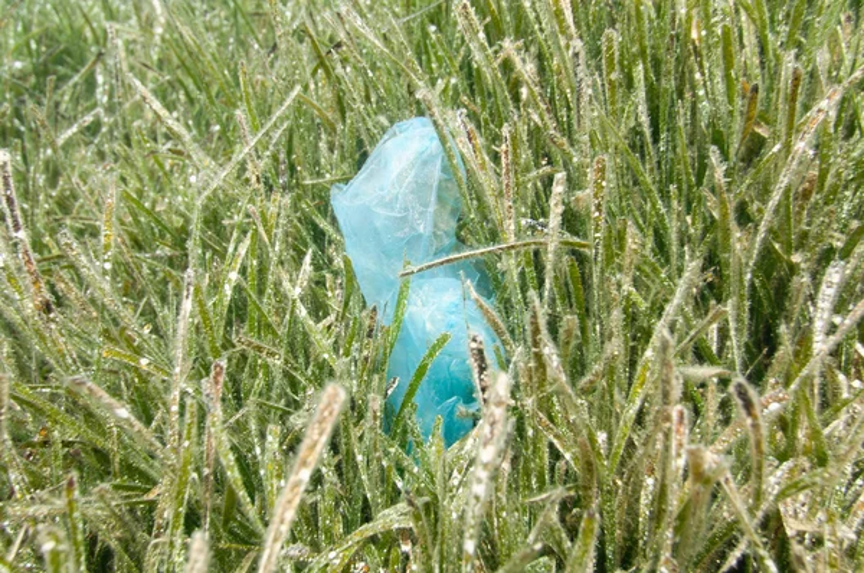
- Estimate the camera's range to the crumpled plastic bag at <437, 297>.
1) 119.4cm
2) 67.8cm
- 2
